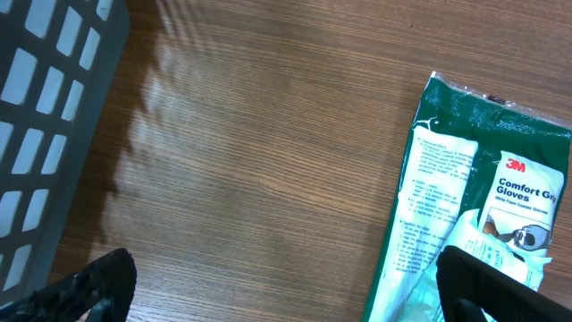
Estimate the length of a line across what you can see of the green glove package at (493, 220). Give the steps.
Physical size ≈ 12.9 cm
Opposite edges: (396, 196), (551, 235)
Size in the image = √((551 - 396)² + (235 - 196)²) = 160 px
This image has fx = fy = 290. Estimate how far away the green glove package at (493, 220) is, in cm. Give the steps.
Depth = focal length × physical size / size in the image = 290 × 12.9 / 160 = 23.4 cm
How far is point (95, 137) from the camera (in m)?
0.239
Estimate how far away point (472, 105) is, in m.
0.242
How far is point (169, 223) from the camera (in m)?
0.235
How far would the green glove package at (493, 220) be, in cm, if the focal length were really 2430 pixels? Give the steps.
Depth = focal length × physical size / size in the image = 2430 × 12.9 / 160 = 195.9 cm
